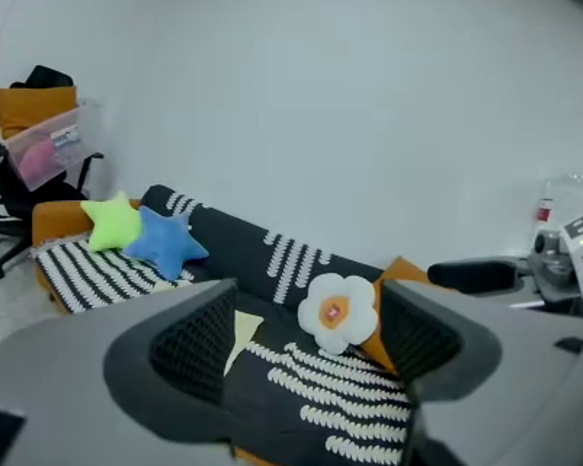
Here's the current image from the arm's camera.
how far away is the shorts at (244,331) from the camera in this shot
Roughly is fine. Spell it out.

seventy-six centimetres

Determine the additional camera distance of point (133,38) over point (313,124). Roughly is fine. Spell it out.

eighteen centimetres

Compute the norm of the vector from point (173,38) to point (326,76). Roughly is fine. Spell it out.

one hundred fourteen centimetres

